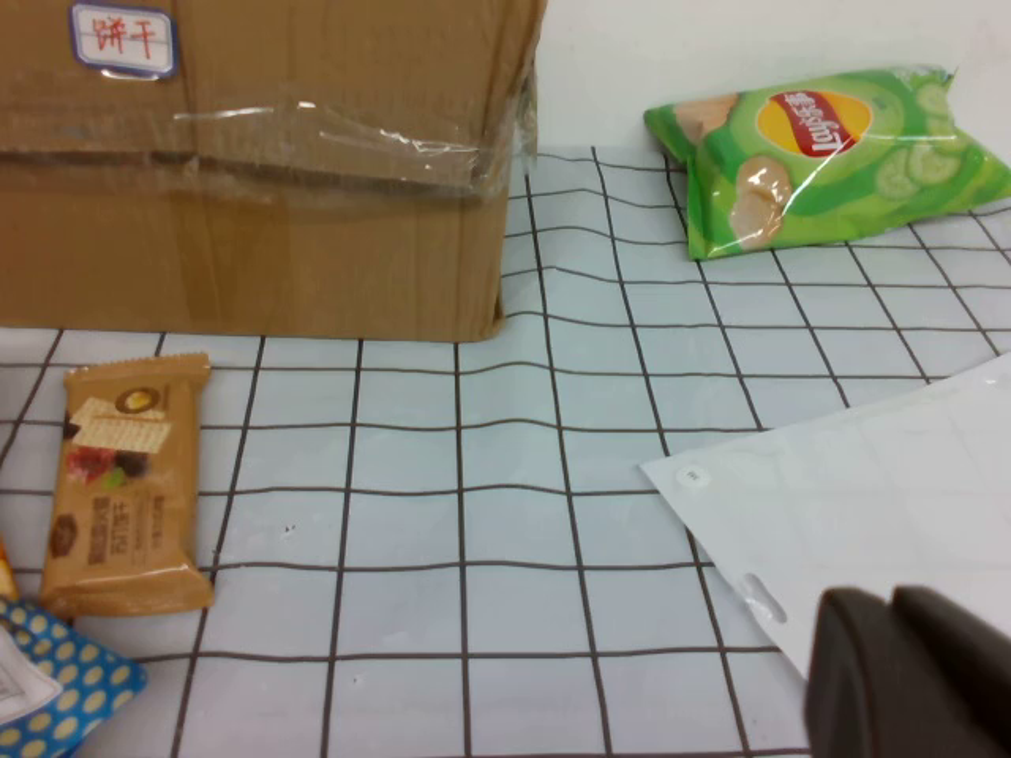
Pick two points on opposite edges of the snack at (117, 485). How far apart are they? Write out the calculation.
Physical size ≈ 5.3 cm
Endpoints: (57, 486), (196, 484)
Apparent size = √((196 − 57)² + (486 − 484)²) = 139 px
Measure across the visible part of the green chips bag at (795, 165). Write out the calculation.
Physical size ≈ 17.3 cm
Endpoints: (688, 185), (965, 135)
Apparent size = √((965 − 688)² + (185 − 135)²) = 281 px
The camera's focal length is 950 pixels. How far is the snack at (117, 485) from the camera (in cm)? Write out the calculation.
Distance from the camera = focal length × physical size / apparent size = 950 × 5.3 / 139 = 36.2 cm
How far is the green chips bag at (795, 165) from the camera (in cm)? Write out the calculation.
Distance from the camera = focal length × physical size / apparent size = 950 × 17.3 / 281 = 58.5 cm
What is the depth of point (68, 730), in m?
0.295
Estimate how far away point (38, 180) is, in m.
0.406
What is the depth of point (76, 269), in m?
0.444
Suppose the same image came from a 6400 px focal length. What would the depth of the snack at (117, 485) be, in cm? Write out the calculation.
Distance from the camera = focal length × physical size / apparent size = 6400 × 5.3 / 139 = 244.0 cm
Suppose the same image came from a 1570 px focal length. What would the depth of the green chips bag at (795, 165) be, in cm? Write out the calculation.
Distance from the camera = focal length × physical size / apparent size = 1570 × 17.3 / 281 = 96.7 cm
